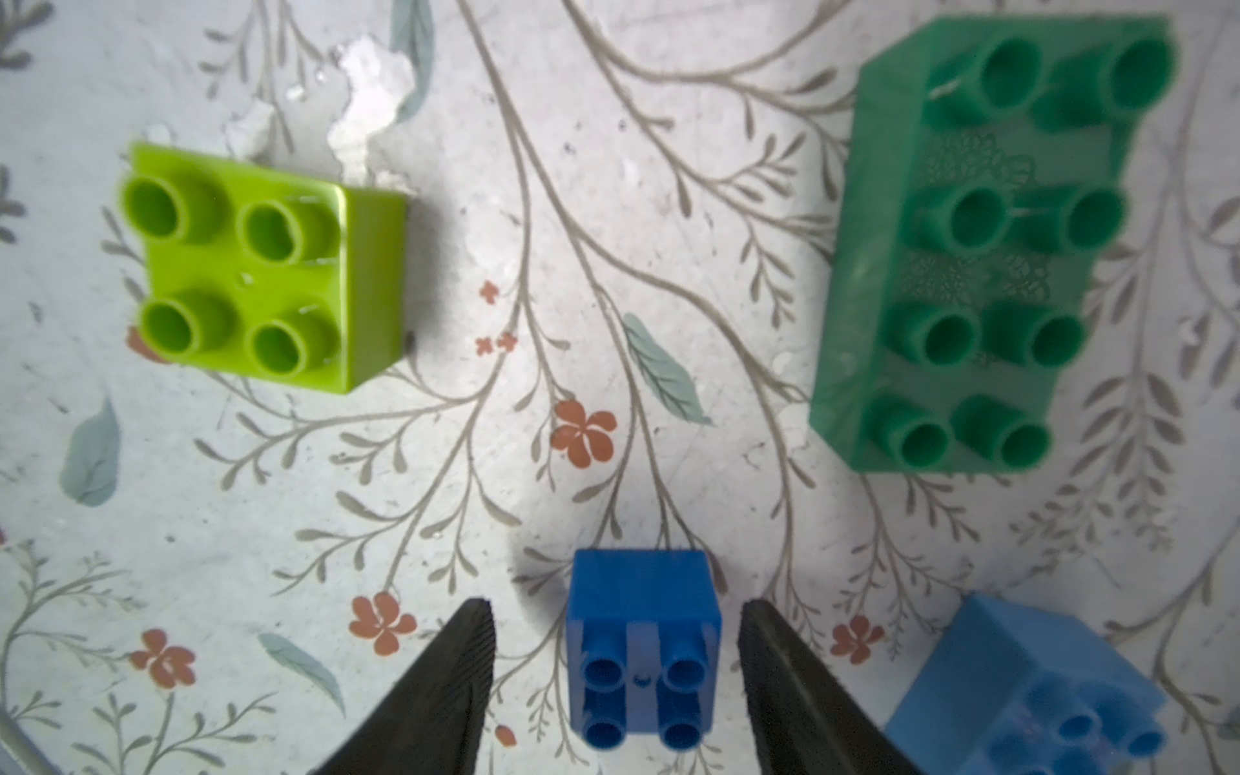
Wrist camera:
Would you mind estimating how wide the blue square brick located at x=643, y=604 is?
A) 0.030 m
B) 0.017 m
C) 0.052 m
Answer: A)
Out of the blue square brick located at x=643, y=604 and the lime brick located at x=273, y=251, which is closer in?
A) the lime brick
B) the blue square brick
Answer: A)
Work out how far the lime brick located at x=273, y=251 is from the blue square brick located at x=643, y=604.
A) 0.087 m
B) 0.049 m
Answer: A)
